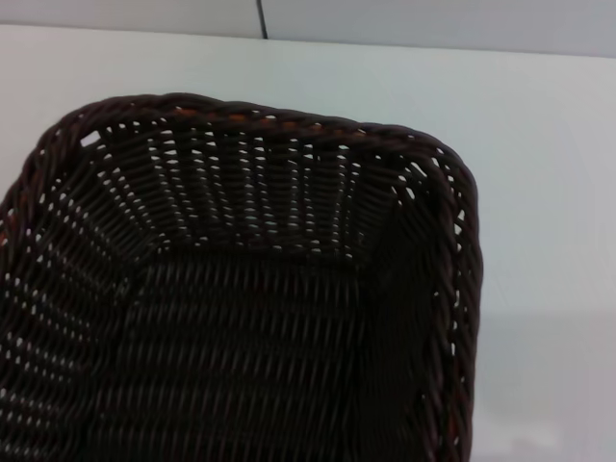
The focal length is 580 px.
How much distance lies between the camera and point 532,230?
34.3 centimetres

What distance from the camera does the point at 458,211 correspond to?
24.1 cm

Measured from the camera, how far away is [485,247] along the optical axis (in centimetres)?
33.9

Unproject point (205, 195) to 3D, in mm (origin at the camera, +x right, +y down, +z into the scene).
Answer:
(-58, -19, 309)

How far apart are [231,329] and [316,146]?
4.58 inches

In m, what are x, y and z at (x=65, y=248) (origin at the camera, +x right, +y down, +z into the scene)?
(-0.119, 0.008, 0.282)

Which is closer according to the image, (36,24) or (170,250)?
(170,250)

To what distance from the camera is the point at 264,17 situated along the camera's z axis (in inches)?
16.88

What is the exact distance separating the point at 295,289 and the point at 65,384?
125 mm

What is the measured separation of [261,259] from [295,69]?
16.2 cm

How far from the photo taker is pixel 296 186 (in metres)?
0.289

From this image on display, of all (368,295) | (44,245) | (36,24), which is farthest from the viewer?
(36,24)

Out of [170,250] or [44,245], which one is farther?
[170,250]

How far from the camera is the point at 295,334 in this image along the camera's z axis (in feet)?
1.032

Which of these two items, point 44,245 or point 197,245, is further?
point 197,245

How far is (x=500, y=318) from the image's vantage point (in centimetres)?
31.6

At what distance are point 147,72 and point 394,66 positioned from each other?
181 mm

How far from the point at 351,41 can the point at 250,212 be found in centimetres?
19.1

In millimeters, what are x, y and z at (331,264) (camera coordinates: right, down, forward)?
(10, 18, 332)

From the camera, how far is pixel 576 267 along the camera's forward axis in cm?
32.9

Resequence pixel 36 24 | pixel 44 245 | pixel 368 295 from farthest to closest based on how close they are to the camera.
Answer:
pixel 36 24 > pixel 368 295 > pixel 44 245

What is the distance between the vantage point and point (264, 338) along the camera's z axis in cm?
31.5

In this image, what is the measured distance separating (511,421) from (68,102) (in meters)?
0.356
